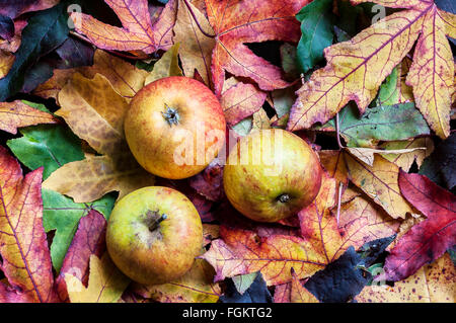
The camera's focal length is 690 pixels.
Input: Can I get the width of the fallen leaf seen at [102, 137] (m)?
Output: 0.082 m
Input: Not the length, the width: how wide is the apple seen at [174, 127] (m)?
Output: 0.069 m
Input: Tell me how far it is between the fallen leaf seen at [102, 137] and the apple seen at [174, 127]. Use m.
Output: 0.061 m
